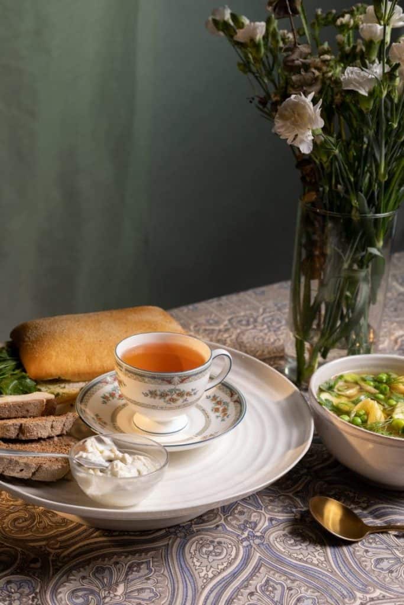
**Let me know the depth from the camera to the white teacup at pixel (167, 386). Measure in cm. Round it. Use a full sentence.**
In camera coordinates, the white teacup at pixel (167, 386) has a depth of 91 centimeters.

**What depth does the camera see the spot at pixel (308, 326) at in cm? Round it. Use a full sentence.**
Measured from the camera, the spot at pixel (308, 326) is 109 centimeters away.

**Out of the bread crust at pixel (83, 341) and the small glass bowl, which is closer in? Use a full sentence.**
From the camera's viewpoint, the closer of the bread crust at pixel (83, 341) and the small glass bowl is the small glass bowl.

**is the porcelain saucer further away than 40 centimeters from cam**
yes

